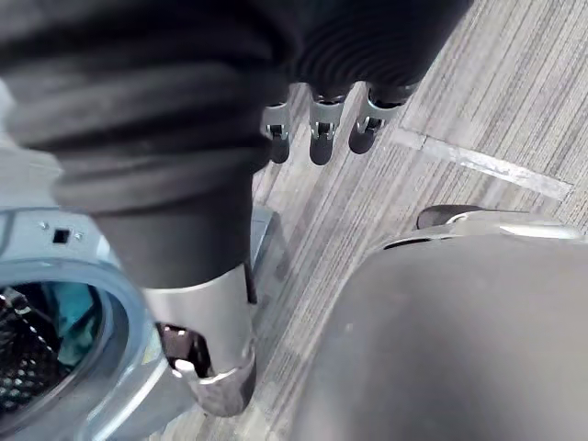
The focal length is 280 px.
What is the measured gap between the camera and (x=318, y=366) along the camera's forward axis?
0.08 metres

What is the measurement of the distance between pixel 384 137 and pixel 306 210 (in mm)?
203

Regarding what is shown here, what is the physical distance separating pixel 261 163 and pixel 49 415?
54.3 centimetres

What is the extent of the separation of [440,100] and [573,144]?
20.4cm

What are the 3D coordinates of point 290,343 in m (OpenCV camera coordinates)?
(0.009, 0.241, 0.593)

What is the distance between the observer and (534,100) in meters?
0.43

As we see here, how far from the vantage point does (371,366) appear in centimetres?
6.9

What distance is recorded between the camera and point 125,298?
1.209ft

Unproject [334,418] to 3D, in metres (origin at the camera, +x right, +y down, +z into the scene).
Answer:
(0.011, 0.044, 0.064)

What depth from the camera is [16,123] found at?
4.9cm

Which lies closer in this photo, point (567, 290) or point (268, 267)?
point (567, 290)

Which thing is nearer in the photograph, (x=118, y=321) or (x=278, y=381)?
(x=118, y=321)

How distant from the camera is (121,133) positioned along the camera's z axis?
1.91 inches

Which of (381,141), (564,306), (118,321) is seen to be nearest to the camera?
(564,306)

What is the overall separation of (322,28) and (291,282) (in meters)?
0.55

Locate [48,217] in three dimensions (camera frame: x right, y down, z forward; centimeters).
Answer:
(-21.4, -1.1, 24.9)

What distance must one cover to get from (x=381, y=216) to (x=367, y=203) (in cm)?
3.5

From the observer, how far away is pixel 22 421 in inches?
14.74

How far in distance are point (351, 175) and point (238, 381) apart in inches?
19.97

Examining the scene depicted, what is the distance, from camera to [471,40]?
0.47 m

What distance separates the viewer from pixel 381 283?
9.2 cm

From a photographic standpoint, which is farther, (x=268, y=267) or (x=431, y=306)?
(x=268, y=267)

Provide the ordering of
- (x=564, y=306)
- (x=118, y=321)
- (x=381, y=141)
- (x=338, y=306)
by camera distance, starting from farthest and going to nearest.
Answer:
(x=381, y=141) > (x=118, y=321) > (x=338, y=306) > (x=564, y=306)
